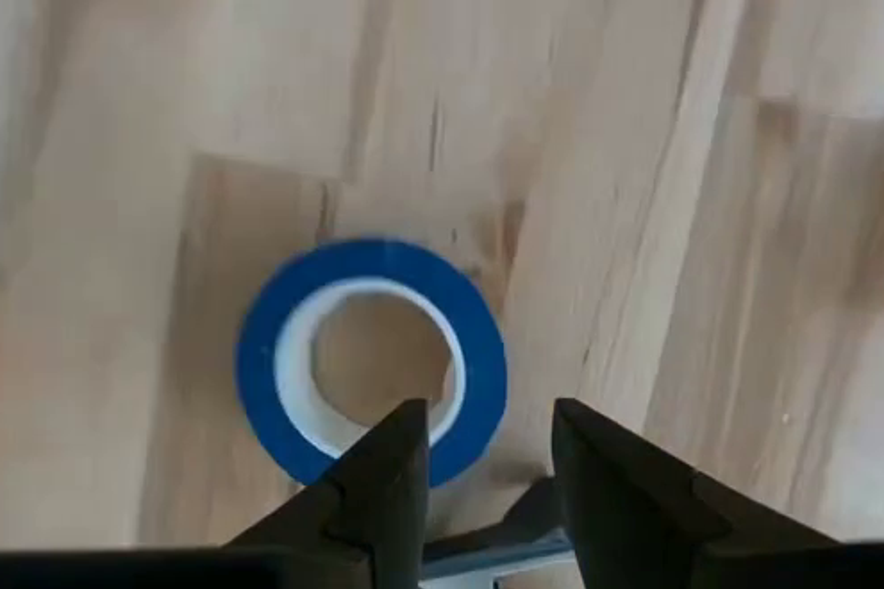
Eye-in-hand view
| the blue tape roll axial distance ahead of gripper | 29 millimetres |
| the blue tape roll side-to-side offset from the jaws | 23 millimetres left |
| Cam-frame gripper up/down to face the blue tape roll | up |
